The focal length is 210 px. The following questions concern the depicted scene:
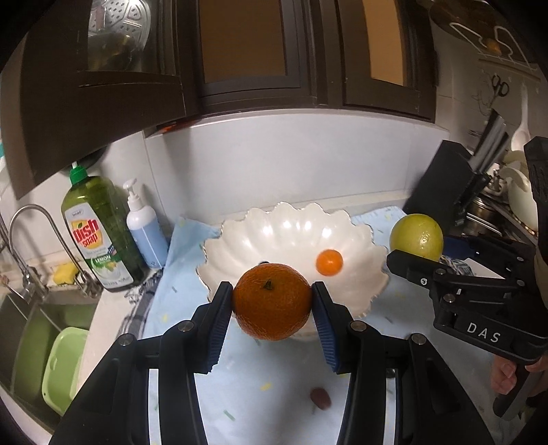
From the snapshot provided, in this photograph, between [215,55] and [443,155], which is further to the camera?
[215,55]

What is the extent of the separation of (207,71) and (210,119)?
7.32 inches

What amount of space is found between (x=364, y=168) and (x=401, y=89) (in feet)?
0.91

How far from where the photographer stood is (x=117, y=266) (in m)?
0.30

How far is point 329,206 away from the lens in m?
0.46

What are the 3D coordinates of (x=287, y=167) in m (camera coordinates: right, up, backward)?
(0.031, 0.126, -0.398)

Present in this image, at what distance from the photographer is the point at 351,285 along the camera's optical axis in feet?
1.01

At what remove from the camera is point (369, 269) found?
297mm

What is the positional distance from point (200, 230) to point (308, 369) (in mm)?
318

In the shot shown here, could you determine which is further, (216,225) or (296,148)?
(216,225)

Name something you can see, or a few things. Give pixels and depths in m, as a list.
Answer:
- small tangerine (329, 262): 0.325 m
- scalloped white bowl (360, 236): 0.346 m

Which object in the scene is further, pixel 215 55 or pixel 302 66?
pixel 302 66

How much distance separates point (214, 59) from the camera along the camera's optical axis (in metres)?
0.36

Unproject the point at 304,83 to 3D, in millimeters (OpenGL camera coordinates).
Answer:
(82, 371, -425)

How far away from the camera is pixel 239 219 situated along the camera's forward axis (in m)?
0.44

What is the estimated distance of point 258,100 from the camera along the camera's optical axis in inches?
16.53

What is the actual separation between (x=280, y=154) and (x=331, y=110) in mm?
157

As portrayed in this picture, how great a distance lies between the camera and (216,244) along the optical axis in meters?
0.35
